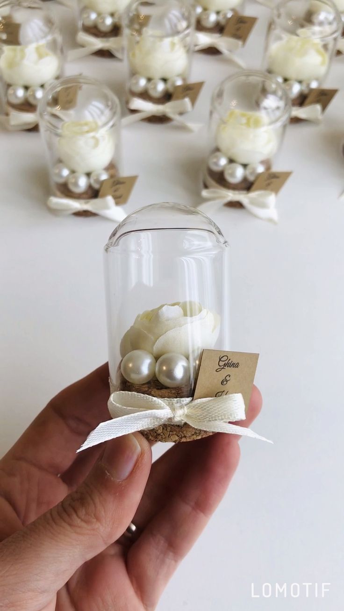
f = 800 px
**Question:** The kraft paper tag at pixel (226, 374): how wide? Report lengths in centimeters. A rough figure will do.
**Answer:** approximately 2 cm

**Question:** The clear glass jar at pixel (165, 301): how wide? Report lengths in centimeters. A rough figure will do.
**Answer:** approximately 4 cm

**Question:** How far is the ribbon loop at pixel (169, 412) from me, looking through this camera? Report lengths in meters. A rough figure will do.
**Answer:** approximately 0.26 m

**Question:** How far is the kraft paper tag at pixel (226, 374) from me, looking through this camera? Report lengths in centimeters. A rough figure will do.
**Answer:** approximately 27 cm

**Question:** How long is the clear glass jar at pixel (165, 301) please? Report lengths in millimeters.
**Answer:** approximately 85 mm

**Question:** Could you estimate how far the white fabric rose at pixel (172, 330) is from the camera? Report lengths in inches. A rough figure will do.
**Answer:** approximately 10 in

